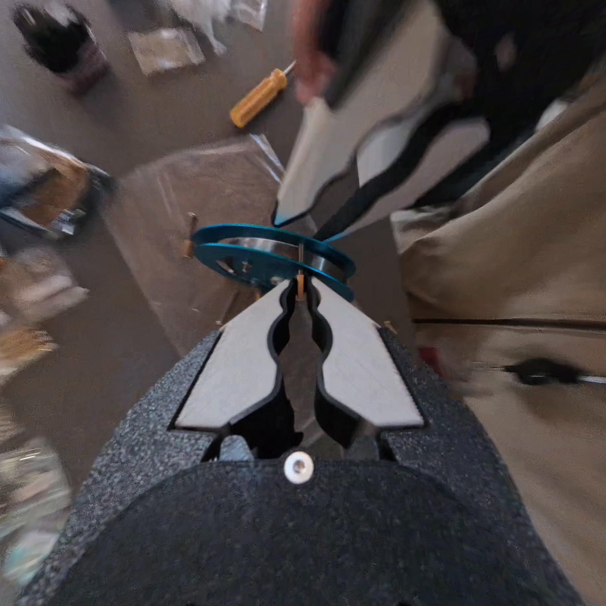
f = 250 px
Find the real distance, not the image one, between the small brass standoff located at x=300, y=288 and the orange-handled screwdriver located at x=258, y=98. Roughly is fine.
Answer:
About 22 cm.
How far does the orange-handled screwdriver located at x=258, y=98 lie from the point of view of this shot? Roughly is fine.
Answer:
About 25 cm.
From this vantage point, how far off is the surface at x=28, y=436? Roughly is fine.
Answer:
About 21 cm.
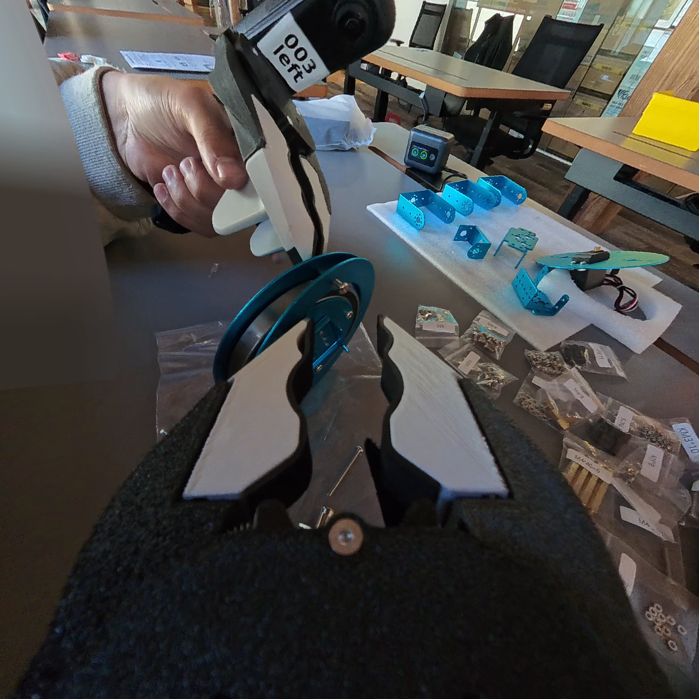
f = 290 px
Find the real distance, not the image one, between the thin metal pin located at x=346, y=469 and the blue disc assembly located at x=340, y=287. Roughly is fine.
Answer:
About 12 cm.
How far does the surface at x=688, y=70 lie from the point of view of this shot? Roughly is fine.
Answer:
About 150 cm.
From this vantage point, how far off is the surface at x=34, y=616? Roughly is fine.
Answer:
About 14 cm.
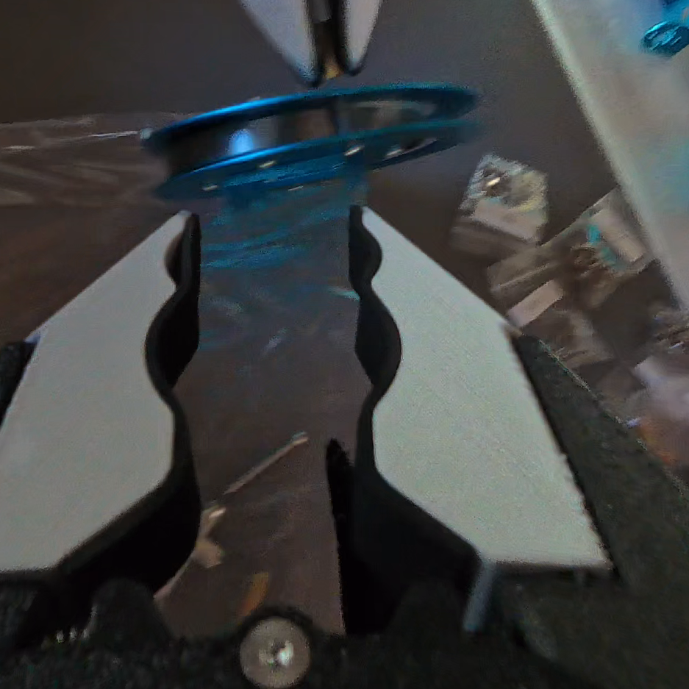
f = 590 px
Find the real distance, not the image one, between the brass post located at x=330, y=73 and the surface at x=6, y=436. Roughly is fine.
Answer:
About 13 cm.
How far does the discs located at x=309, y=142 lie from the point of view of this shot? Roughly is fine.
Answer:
About 15 cm.
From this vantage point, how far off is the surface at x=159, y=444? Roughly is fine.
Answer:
About 8 cm.
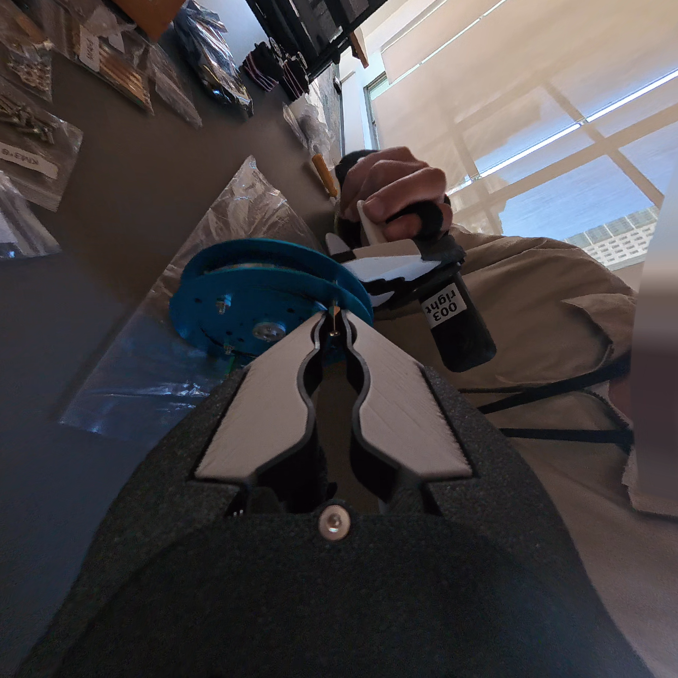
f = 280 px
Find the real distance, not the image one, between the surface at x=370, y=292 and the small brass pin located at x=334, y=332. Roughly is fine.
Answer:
About 8 cm.
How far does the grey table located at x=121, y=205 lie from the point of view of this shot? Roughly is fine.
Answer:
About 18 cm.
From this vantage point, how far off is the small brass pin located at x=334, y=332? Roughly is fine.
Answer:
About 13 cm.
